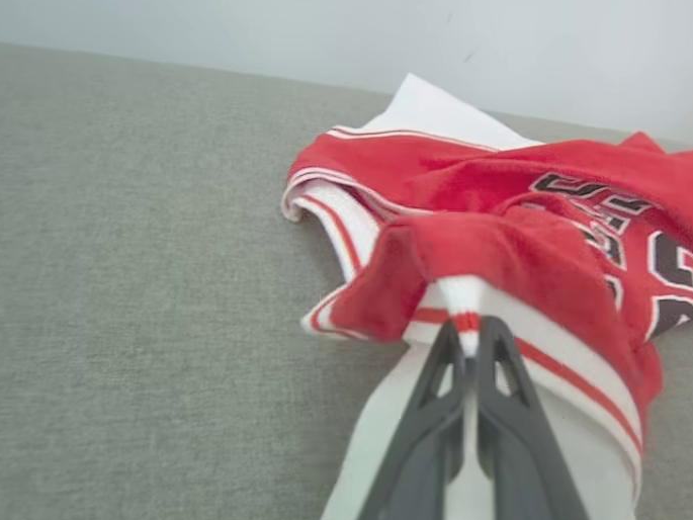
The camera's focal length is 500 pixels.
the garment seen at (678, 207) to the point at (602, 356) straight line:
16.3 cm.
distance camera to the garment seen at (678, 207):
23.4 cm.
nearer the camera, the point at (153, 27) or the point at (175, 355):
The point at (175, 355).
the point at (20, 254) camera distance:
23.6 cm.
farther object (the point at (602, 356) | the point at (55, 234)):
The point at (55, 234).
